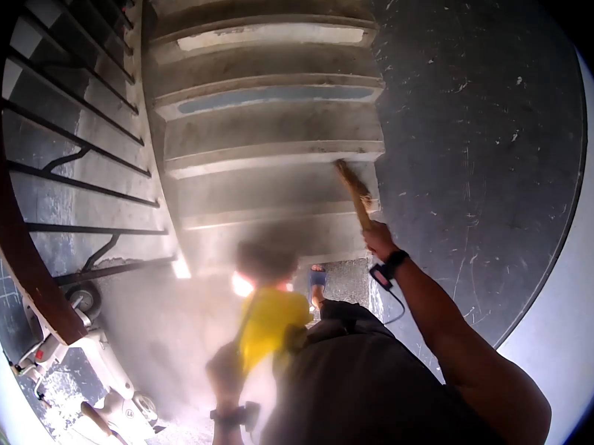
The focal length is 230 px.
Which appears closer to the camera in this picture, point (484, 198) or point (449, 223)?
point (484, 198)

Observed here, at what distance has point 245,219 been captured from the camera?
1.135 metres

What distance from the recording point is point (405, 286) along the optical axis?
16.77 inches

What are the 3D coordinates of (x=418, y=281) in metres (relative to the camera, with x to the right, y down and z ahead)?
(0.243, 0.114, 0.397)

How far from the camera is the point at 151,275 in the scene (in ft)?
3.831

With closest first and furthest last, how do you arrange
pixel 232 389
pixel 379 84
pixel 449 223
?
pixel 232 389
pixel 449 223
pixel 379 84

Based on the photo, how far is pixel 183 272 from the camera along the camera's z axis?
1168mm

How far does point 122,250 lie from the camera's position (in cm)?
130.0

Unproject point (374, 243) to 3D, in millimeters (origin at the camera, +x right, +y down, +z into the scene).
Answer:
(192, 51, 544)

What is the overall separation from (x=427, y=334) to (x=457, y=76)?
664 mm

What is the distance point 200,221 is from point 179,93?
660 mm

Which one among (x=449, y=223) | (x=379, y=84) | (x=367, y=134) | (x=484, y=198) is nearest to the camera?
(x=484, y=198)

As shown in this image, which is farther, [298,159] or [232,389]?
[298,159]

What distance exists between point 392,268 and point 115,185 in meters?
1.740

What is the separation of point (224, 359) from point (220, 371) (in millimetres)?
28

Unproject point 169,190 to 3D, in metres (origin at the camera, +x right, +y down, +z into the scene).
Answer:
(-0.640, -0.171, 1.021)

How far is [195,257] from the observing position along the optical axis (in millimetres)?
1177

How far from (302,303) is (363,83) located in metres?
0.930

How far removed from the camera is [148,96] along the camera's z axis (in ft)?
2.368

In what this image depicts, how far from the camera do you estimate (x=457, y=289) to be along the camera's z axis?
566 mm

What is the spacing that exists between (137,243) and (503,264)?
184.8 centimetres

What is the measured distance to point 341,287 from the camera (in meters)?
1.311

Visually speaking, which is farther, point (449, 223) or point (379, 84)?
point (379, 84)
